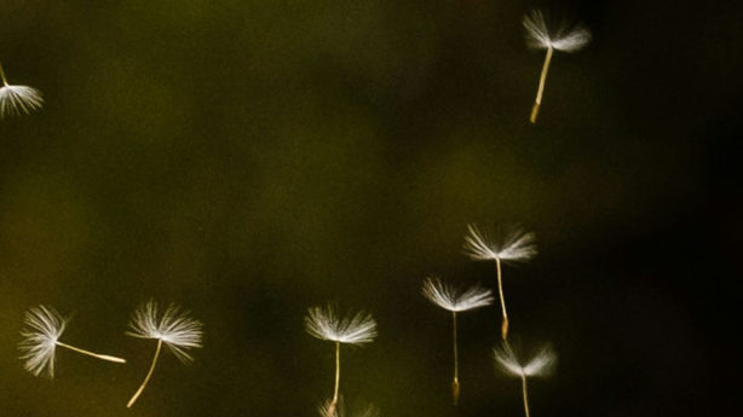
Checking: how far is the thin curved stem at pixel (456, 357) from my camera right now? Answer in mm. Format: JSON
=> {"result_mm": 126}
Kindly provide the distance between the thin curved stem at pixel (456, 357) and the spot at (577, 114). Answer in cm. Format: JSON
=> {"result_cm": 3.4}
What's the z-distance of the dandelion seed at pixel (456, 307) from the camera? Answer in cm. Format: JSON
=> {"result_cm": 12.4}
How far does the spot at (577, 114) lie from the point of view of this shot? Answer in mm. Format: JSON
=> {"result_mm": 125}
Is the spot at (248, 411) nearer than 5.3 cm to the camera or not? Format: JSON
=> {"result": false}
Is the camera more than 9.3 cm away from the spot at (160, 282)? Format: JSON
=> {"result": true}
